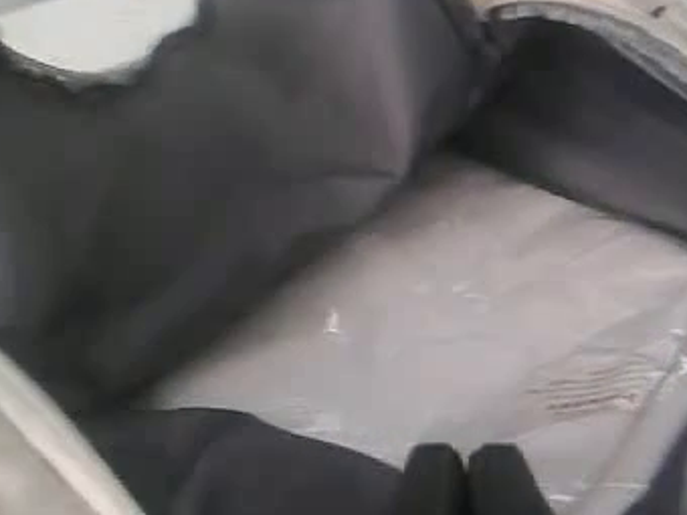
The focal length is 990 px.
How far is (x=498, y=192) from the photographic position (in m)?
0.471

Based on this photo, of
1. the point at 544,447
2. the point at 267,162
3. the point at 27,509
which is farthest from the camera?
the point at 267,162

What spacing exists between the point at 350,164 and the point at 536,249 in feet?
0.299

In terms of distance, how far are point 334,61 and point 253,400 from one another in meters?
0.158

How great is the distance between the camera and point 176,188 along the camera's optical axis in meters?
0.421

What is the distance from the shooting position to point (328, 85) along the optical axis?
445 millimetres

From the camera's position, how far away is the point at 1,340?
0.999 feet

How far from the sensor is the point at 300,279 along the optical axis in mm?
418

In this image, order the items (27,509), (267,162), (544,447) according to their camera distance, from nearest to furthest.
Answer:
1. (27,509)
2. (544,447)
3. (267,162)

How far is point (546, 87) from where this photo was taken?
1.541ft

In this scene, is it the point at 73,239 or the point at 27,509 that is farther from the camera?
the point at 73,239

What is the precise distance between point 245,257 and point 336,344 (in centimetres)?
5.0

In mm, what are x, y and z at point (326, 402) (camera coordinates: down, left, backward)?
(55, 6, -381)

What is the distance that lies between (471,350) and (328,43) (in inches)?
6.06

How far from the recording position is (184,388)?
1.250ft

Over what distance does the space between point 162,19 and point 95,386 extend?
391 millimetres

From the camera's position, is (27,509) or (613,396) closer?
(27,509)

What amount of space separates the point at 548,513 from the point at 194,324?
0.297 metres

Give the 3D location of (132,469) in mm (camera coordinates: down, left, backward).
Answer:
(59, 58, -287)

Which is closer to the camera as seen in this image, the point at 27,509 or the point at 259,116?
the point at 27,509

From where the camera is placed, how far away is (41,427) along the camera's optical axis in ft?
0.796

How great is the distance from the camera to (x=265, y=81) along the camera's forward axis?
465 mm

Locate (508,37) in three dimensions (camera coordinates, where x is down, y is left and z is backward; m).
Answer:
(-0.103, -0.077, -0.457)
